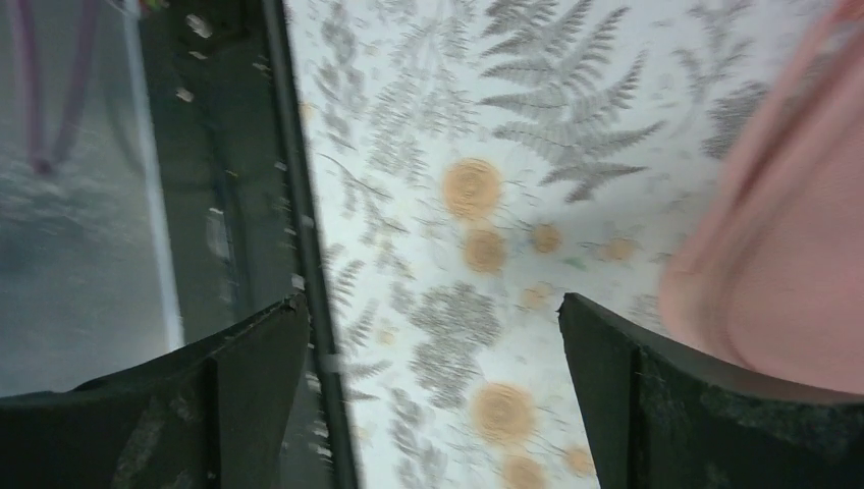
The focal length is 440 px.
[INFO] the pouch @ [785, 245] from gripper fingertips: 8 inches.
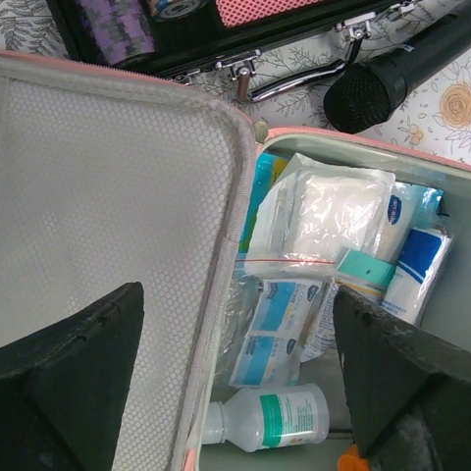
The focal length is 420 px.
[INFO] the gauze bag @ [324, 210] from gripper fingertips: 7 inches.
